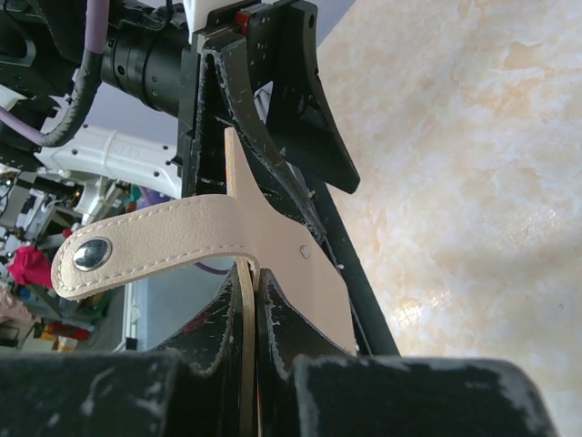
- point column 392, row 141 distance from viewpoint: 47 centimeters.
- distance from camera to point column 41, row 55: 24 centimeters.
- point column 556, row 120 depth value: 34 centimeters.
